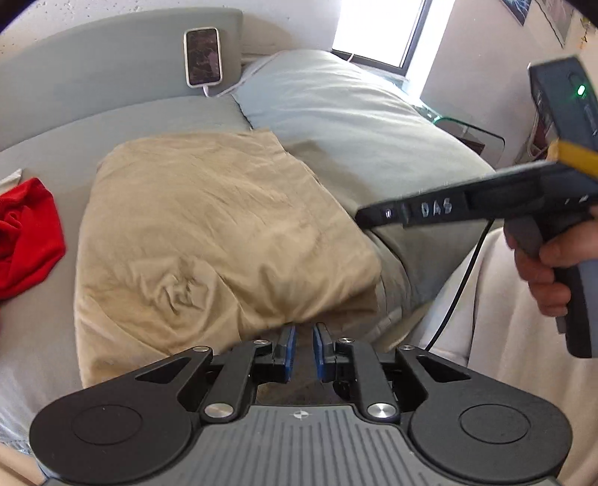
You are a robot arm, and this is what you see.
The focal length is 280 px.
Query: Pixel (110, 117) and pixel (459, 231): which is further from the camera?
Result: pixel (110, 117)
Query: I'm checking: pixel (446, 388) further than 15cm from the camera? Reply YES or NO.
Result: NO
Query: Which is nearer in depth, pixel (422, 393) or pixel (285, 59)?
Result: pixel (422, 393)
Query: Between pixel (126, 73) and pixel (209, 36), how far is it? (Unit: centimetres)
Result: 21.0
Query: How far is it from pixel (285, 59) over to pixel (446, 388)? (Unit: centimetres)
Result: 72.2
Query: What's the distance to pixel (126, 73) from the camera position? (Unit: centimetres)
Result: 42.1
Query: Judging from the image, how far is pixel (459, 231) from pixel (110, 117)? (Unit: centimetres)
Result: 62.8
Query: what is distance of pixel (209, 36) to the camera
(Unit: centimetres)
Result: 46.2
